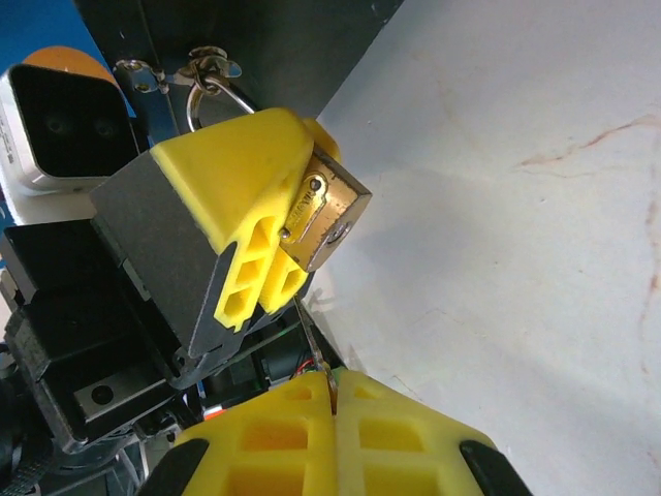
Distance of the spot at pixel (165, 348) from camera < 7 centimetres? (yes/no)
No.
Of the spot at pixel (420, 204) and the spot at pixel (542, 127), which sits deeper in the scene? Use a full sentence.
Looking at the spot at pixel (420, 204) and the spot at pixel (542, 127), the one further back is the spot at pixel (420, 204).
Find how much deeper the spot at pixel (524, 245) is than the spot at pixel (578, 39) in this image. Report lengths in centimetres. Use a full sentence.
The spot at pixel (524, 245) is farther from the camera than the spot at pixel (578, 39) by 3.4 centimetres.
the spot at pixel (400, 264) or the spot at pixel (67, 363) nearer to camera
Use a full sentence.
Of the spot at pixel (67, 363) and the spot at pixel (400, 264), the one nearer the lens is the spot at pixel (67, 363).
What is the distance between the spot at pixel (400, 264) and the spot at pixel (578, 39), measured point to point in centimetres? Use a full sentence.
As the crow flies, the spot at pixel (400, 264) to the spot at pixel (578, 39) is 13.6 centimetres.
